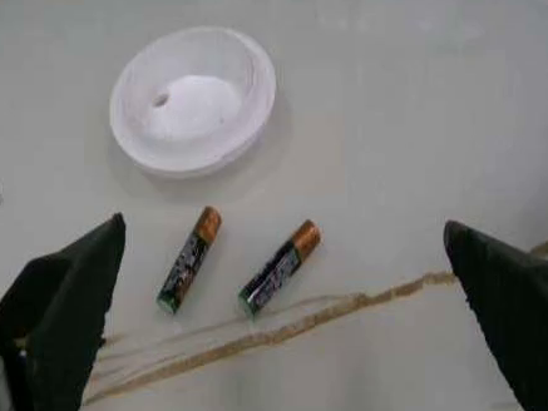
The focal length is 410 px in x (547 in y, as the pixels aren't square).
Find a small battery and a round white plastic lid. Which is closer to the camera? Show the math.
Small battery: at (187, 263), depth ~ 16.7 cm
Round white plastic lid: at (192, 99), depth ~ 22.5 cm
Comparison: 16.7 < 22.5
Closer to the camera: small battery
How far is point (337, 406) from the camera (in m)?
0.138
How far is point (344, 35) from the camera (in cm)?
24.1
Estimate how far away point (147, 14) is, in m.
0.284
